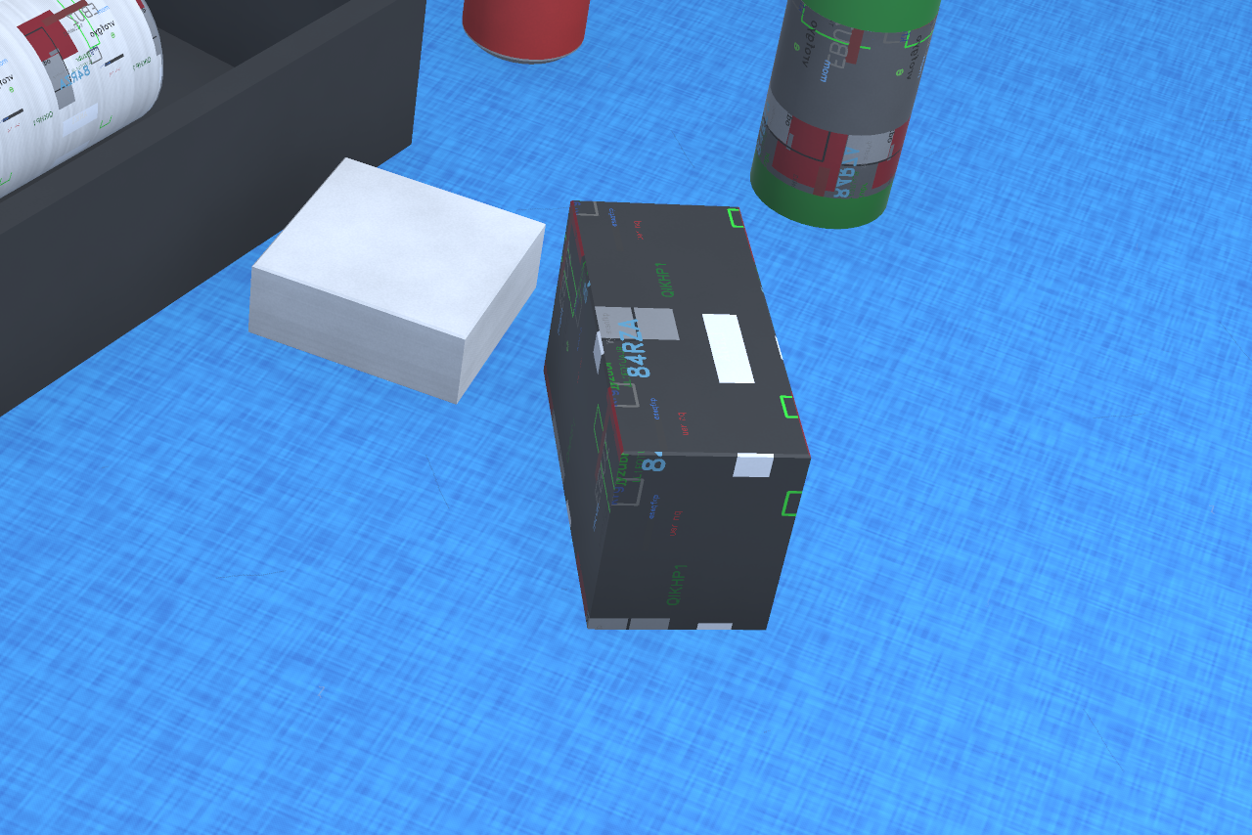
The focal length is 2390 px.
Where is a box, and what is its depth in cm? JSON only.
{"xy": [671, 418], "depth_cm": 73.1}
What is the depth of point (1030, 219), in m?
0.981
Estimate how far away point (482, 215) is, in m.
0.874
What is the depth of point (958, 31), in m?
1.088
